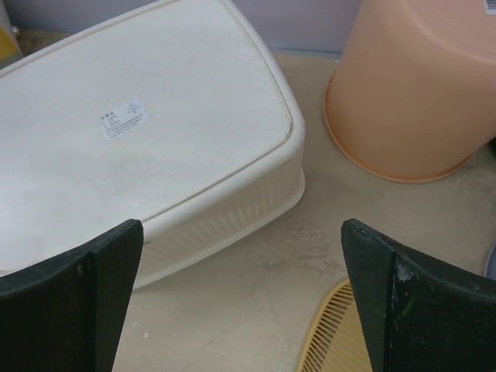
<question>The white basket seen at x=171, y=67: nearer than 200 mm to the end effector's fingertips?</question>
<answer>nope</answer>
